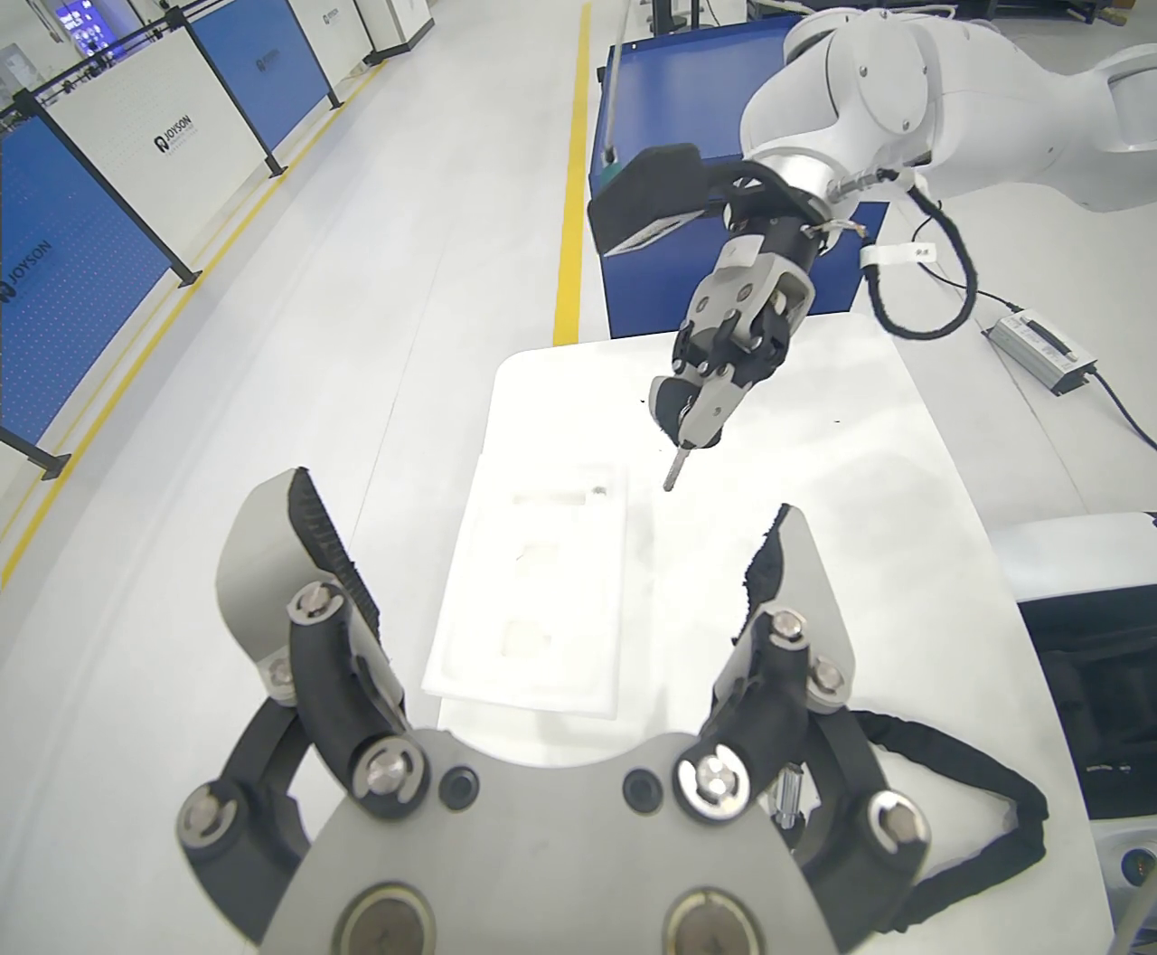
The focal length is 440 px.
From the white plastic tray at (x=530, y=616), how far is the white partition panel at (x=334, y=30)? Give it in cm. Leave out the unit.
626
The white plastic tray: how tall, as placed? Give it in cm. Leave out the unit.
4
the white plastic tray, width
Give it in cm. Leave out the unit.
20
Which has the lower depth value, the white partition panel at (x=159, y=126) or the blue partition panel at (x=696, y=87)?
blue partition panel
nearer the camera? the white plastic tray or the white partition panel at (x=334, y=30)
white plastic tray
